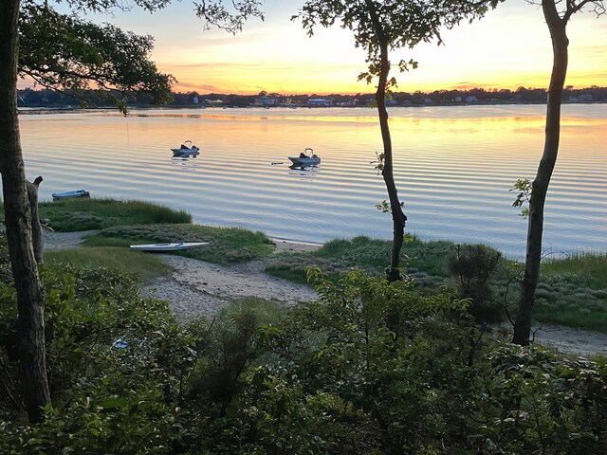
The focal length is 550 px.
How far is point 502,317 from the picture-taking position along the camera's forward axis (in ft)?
26.4

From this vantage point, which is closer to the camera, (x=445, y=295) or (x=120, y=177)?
(x=445, y=295)

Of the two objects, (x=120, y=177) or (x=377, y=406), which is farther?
(x=120, y=177)

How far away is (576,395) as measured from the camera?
2.93 metres

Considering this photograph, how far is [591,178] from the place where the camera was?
37.6 m

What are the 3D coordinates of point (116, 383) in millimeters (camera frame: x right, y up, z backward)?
(-1174, -978, -3451)

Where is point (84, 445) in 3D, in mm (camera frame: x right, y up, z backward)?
(-939, -939, -2363)

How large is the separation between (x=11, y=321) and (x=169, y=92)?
8093mm

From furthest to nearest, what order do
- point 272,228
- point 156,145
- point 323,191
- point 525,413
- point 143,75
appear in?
point 156,145 → point 323,191 → point 272,228 → point 143,75 → point 525,413

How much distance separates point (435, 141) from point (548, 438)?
6899 centimetres

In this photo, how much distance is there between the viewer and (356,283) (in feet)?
14.0

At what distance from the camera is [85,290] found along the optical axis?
5062 mm

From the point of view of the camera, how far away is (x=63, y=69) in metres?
9.46

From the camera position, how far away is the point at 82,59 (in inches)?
280

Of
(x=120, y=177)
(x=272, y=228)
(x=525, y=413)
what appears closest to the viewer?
(x=525, y=413)

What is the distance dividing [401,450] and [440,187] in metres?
34.3

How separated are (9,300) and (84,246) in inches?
630

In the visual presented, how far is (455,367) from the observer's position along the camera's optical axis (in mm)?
3689

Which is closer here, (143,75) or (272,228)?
(143,75)

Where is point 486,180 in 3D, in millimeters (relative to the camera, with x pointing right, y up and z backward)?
(12739, 3276, -38406)

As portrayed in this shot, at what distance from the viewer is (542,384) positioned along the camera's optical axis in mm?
2941

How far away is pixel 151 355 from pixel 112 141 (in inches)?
3098

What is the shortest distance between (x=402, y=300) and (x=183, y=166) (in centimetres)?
5043
